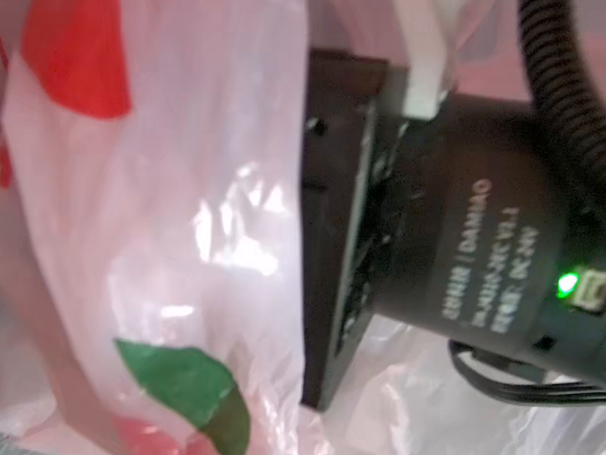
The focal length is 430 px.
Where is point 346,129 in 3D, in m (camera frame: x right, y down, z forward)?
(0.006, -0.013, 0.065)

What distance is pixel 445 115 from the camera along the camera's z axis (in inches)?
3.87

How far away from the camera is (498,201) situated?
8.9 centimetres

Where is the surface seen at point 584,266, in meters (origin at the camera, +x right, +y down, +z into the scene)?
(0.051, 0.007, 0.085)

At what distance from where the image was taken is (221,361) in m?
0.065

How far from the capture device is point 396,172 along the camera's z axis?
0.095m

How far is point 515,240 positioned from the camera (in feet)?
0.289

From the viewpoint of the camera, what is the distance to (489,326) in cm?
9.6

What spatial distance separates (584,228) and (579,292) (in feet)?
0.037

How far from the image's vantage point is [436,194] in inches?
3.62

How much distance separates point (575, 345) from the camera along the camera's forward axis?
0.091m

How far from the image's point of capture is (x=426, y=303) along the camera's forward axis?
9.8cm

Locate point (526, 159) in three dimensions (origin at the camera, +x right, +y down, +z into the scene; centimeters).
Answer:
(4.3, -1.2, 9.0)
